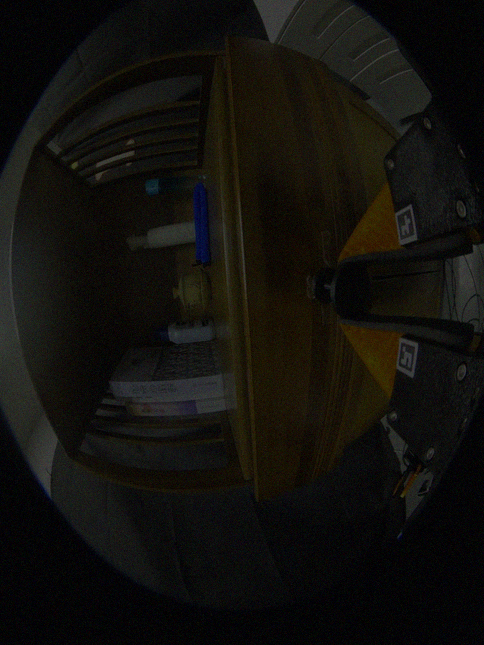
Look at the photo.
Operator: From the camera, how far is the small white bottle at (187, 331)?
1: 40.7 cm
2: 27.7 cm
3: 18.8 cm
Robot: 1
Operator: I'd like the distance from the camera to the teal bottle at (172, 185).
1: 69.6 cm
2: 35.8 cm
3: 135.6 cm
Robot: 2
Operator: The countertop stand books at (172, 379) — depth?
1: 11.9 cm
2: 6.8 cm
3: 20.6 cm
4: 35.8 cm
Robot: 4
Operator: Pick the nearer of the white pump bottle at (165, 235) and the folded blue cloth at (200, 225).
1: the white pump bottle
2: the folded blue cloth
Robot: 2
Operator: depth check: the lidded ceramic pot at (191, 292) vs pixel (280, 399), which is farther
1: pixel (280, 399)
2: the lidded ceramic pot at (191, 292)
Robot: 2
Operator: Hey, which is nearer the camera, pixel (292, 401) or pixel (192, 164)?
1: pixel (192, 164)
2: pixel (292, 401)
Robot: 2
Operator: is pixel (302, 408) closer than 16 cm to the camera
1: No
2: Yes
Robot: 1
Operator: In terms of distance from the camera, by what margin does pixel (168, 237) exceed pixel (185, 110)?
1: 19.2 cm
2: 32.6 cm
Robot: 1
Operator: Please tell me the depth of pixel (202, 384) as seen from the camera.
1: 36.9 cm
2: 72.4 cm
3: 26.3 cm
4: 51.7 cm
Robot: 1
